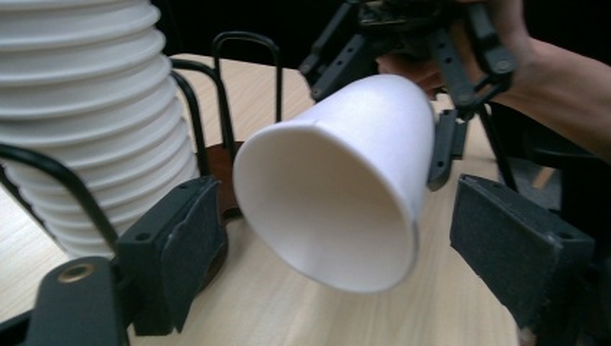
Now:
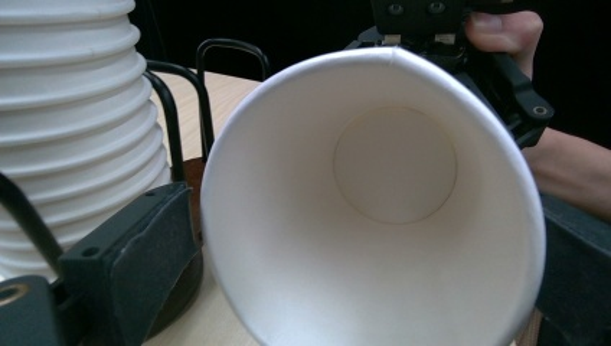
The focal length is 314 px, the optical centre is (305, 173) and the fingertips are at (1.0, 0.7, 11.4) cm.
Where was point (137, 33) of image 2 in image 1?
[163, 40]
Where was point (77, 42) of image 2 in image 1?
[115, 55]
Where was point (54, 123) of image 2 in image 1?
[100, 123]
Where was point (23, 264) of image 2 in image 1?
[84, 240]
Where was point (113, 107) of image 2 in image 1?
[146, 107]
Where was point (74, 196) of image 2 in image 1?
[120, 183]
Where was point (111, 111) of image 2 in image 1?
[145, 111]
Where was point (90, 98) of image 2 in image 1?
[127, 101]
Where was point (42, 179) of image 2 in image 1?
[95, 170]
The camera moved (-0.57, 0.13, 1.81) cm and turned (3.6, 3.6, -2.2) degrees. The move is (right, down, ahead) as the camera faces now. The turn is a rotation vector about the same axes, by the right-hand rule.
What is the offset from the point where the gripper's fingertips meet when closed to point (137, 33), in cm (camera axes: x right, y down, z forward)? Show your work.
In image 1: (163, 40)
Lens distortion: small
Without the rotation = (163, 40) rotated by (-3.6, -3.6, 2.2) degrees = (147, 53)
Disparity in y = 53 - 33 = 20 px
Pixels from centre = 53 - 173 = -120 px
Depth = (focal length · move down - pixels from centre · move ahead) / disparity = (314 · 0.13 - (-120) · 1.81) / 20 = (40.82 - (-217.2)) / 20 = 258.02 / 20 = 12.9 cm
Right of the camera = (x - centre x) · depth / focal length = (137 - 305) · 12.9 / 314 = -6.9 cm
Down from the camera = (y - centre y) · depth / focal length = (33 - 173) · 12.9 / 314 = -5.8 cm
Offset = (right, down, depth) - fingertips = (-6.9, -5.8, 12.9) - (1.0, 0.7, 11.4) = (-7.9, -6.5, 1.5) cm
Would closing now pinch that exact spot? no
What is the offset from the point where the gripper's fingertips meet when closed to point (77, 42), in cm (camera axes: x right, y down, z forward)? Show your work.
In image 1: (115, 55)
Lens distortion: small
Without the rotation = (115, 55) rotated by (-3.6, -3.6, 2.2) degrees = (96, 65)
Disparity in y = 65 - 42 = 23 px
Pixels from centre = 65 - 173 = -108 px
Depth = (focal length · move down - pixels from centre · move ahead) / disparity = (314 · 0.13 - (-108) · 1.81) / 23 = (40.82 - (-195.48)) / 23 = 236.3 / 23 = 10.3 cm
Right of the camera = (x - centre x) · depth / focal length = (77 - 305) · 10.3 / 314 = -7.5 cm
Down from the camera = (y - centre y) · depth / focal length = (42 - 173) · 10.3 / 314 = -4.3 cm
Offset = (right, down, depth) - fingertips = (-7.5, -4.3, 10.3) - (1.0, 0.7, 11.4) = (-8.5, -5.0, -1.1) cm
Would closing now pinch that exact spot? no
